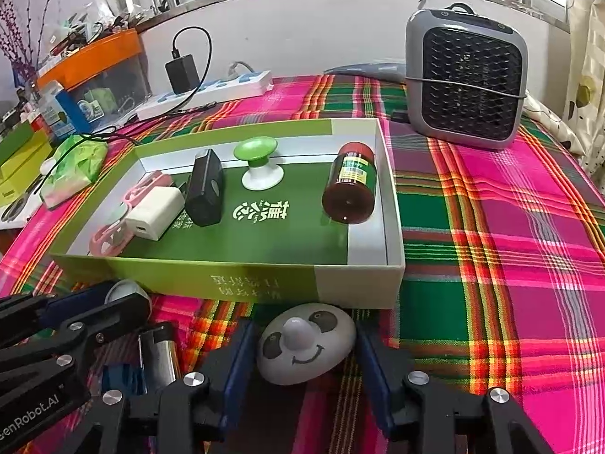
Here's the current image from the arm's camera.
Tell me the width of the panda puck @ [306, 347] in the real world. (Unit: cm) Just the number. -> 4.4
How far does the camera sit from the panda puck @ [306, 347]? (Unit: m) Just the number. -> 0.105
